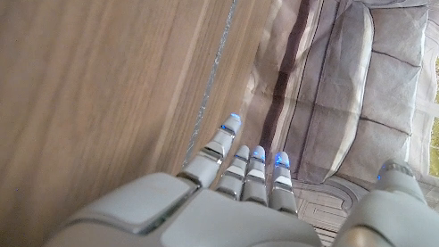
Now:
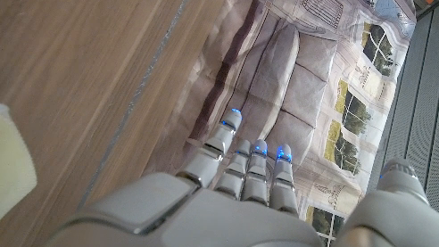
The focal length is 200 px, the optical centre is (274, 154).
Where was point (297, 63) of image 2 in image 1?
[374, 51]
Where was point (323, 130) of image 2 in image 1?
[423, 135]
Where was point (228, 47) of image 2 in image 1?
[284, 52]
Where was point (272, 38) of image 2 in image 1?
[335, 26]
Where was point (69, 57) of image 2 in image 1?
[64, 161]
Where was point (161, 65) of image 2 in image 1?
[213, 100]
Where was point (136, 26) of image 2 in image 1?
[174, 63]
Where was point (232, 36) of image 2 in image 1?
[286, 37]
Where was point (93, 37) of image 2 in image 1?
[104, 108]
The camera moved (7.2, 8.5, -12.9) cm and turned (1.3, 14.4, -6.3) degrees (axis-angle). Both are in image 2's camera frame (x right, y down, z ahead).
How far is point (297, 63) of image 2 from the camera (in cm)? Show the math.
In image 1: (374, 51)
Lens distortion: small, but non-square pixels can throw off triangulation
Depth by eye ≈ 73.8 cm
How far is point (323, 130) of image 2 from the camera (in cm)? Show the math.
In image 1: (423, 135)
Lens distortion: small
Without the rotation = (423, 135) rotated by (-1.3, -14.4, 6.3) degrees = (357, 154)
Shift in x = 357 - 323 = 34 px
Pixels from centre = 357 - 274 = 83 px
Depth = (focal length * move right - pixels from centre * move ahead) / shift = (200 * 7.2 - 83 * (-12.9)) / 34 = (1440 - (-1070.7)) / 34 = 2510.7 / 34 = 73.8 cm
